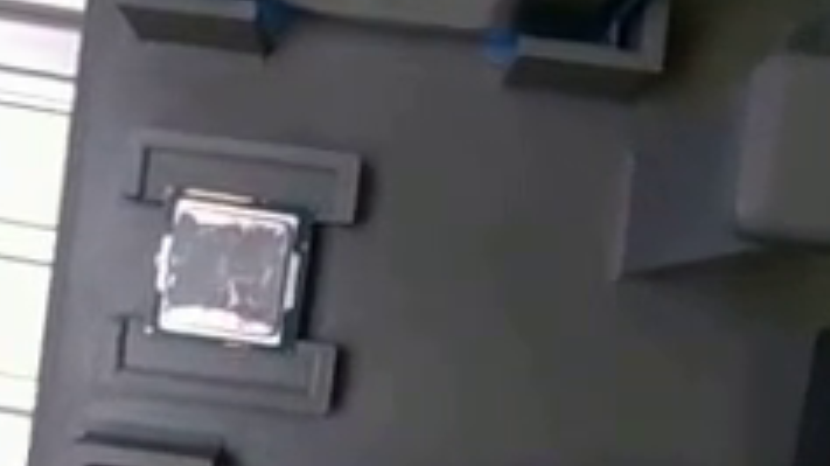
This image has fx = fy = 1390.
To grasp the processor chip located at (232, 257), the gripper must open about 3.6cm.
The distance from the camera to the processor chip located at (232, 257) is 33.9cm.
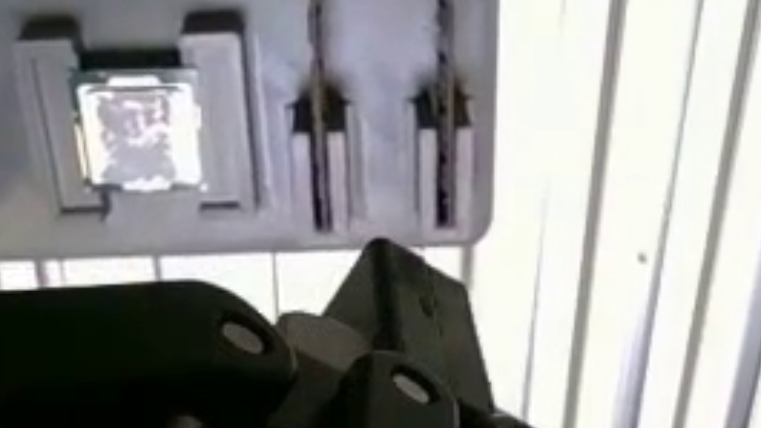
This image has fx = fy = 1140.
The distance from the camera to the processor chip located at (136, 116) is 32.4cm.
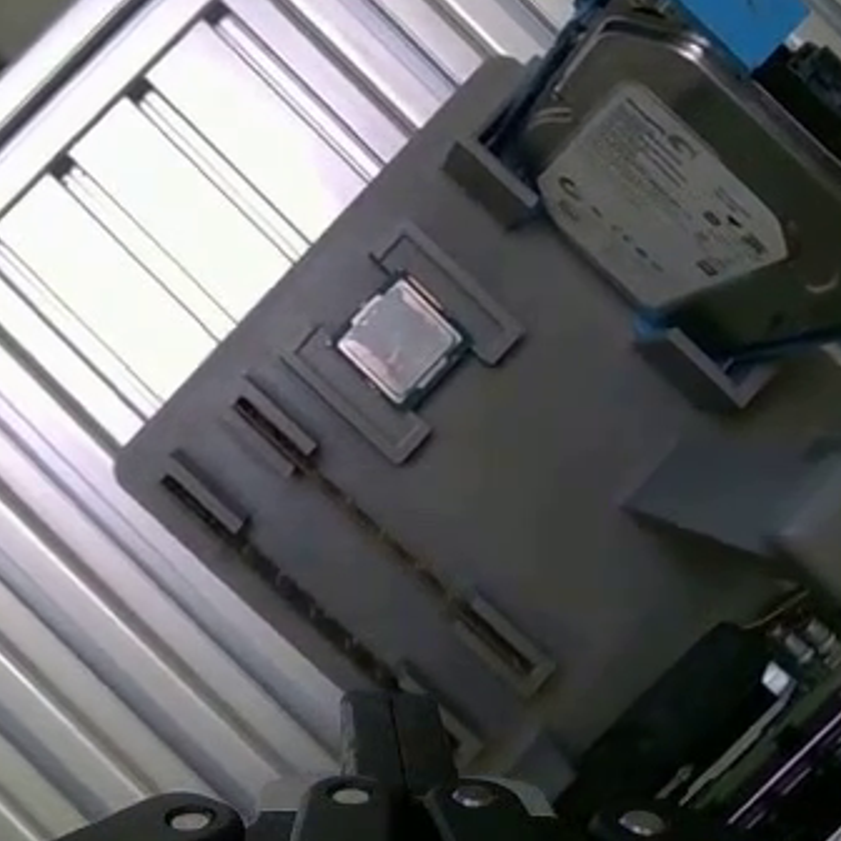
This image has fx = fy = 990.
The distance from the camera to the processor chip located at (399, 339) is 33.8cm.
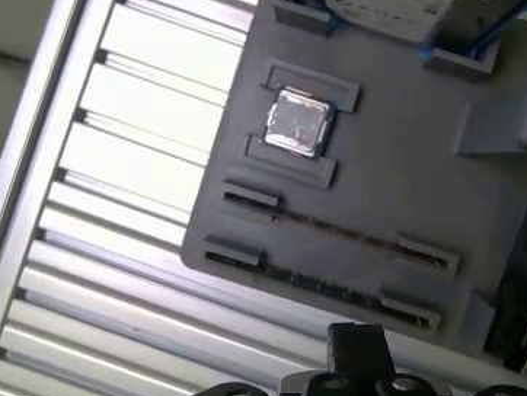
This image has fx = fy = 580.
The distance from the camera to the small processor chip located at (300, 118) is 33.9cm.
